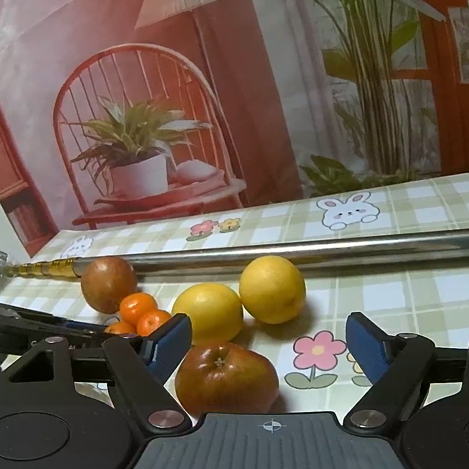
With an aperture of 4 cm, is the gripper wide enough for the large yellow citrus fruit at 272,291? Return JSON.
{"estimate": false}

The small brown fruit at 109,280: which way does the large yellow citrus fruit at 272,291 have to move to get there, right or left? Return JSON.
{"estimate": "left"}

